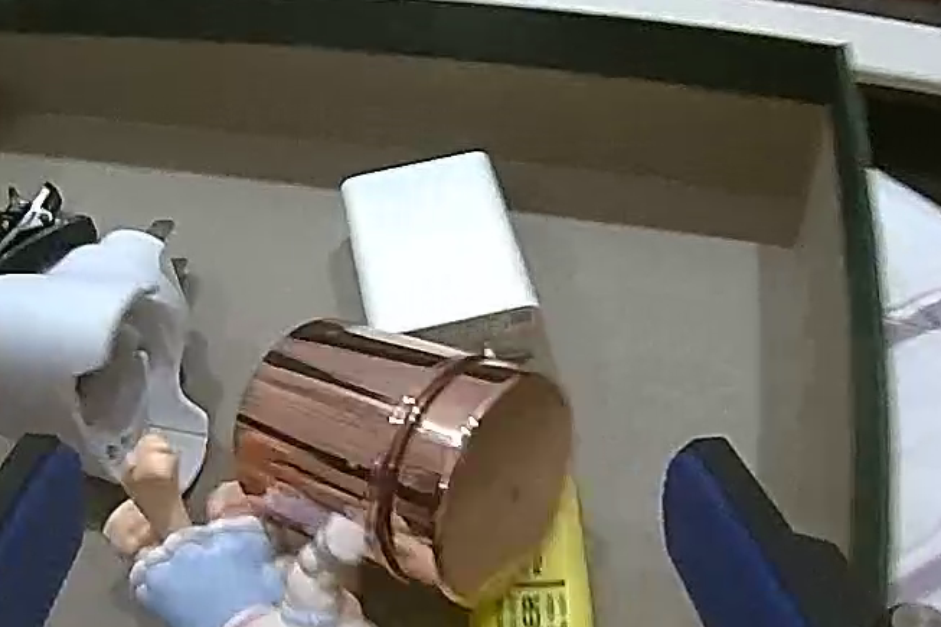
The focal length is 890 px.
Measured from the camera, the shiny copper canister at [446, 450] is 14.5 cm away.
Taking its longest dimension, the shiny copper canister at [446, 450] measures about 6.5 cm.
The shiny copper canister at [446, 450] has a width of 3.6 cm.
